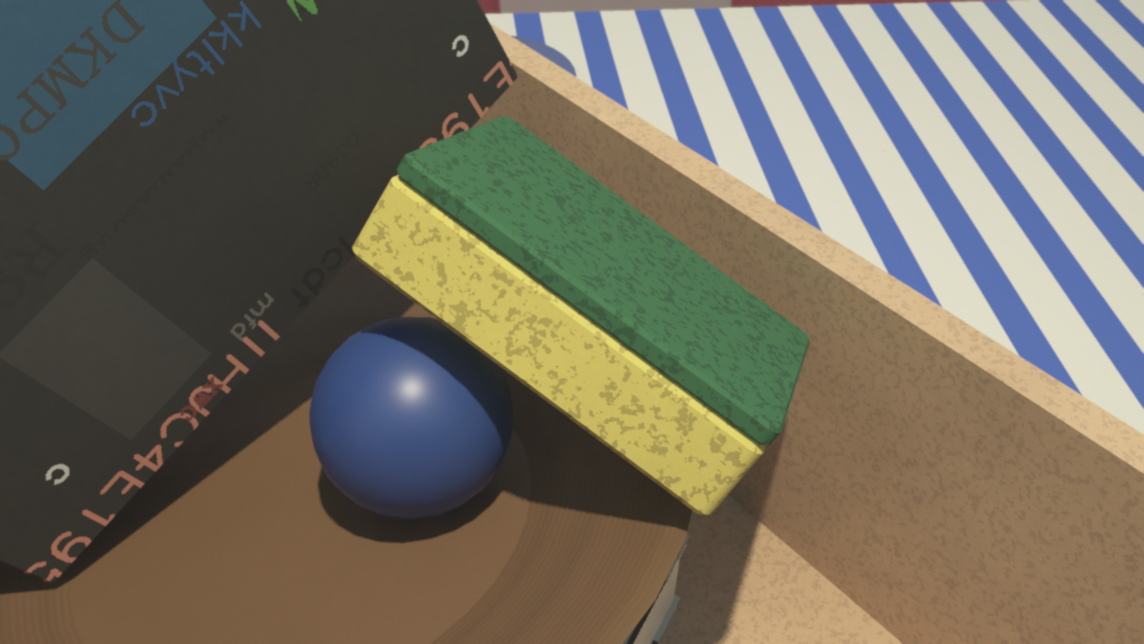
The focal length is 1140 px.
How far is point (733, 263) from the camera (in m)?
0.35
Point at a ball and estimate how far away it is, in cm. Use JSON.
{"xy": [410, 418], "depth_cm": 29.1}
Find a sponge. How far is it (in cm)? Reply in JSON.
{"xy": [588, 306], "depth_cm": 26.7}
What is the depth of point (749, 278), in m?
0.35
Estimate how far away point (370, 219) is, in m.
0.28
